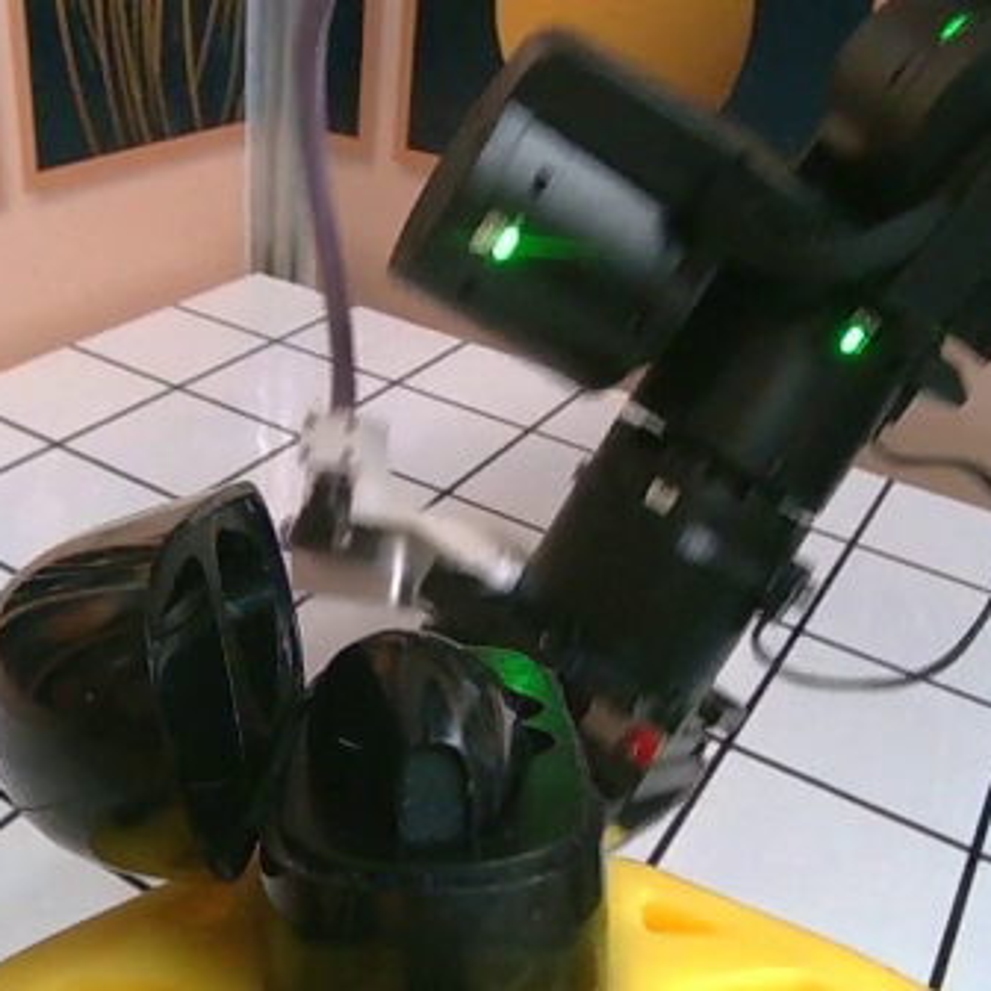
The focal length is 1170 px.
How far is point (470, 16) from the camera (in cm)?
80.7
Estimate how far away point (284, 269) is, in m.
0.958
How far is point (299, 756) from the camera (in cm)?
7.2
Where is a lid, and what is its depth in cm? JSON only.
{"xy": [137, 656], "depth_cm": 7.3}
